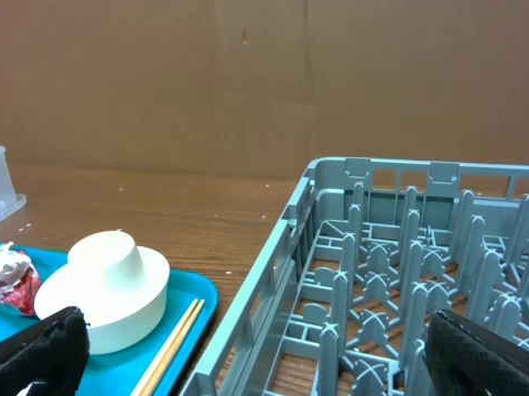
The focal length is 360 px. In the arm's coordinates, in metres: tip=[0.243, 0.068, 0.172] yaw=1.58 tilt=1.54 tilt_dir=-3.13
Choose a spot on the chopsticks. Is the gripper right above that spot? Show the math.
Chopsticks: at (171, 347)
Spot straight below the gripper: below the image
Gap right in the image ≈ -0.087 m
Gap up in the image ≈ 0.152 m
Image right, in the arm's axes = (cos(yaw), sin(yaw)) = (cos(1.58), sin(1.58)) = (-0.009, 1.000)
Image up, in the arm's axes = (-sin(yaw), cos(yaw)) = (-1.000, -0.009)
Move = gap right × image right + gap up × image up = -0.087 × (-0.009, 1.000) + 0.152 × (-1.000, -0.009) = (-0.151, -0.088) m
New position = tip + move = (0.243, 0.068) + (-0.151, -0.088) = (0.092, -0.020) m
Length of the move = √((-0.151)² + (-0.088)²) = 0.175 m
Lined up (within 0.02 m)? 0.175 ≥ 0.02, so no
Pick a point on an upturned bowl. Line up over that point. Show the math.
Upturned bowl: at (110, 288)
Spot straight below the gripper: below the image
Gap right in the image ≈ -0.135 m
Gap up in the image ≈ 0.172 m
Image right, in the arm's axes = (cos(yaw), sin(yaw)) = (cos(1.58), sin(1.58)) = (-0.009, 1.000)
Image up, in the arm's axes = (-sin(yaw), cos(yaw)) = (-1.000, -0.009)
Move = gap right × image right + gap up × image up = -0.135 × (-0.009, 1.000) + 0.172 × (-1.000, -0.009) = (-0.171, -0.137) m
New position = tip + move = (0.243, 0.068) + (-0.171, -0.137) = (0.072, -0.069) m
Length of the move = √((-0.171)² + (-0.137)²) = 0.219 m
Lined up already (within 0.02 m)? 0.219 ≥ 0.02, so no
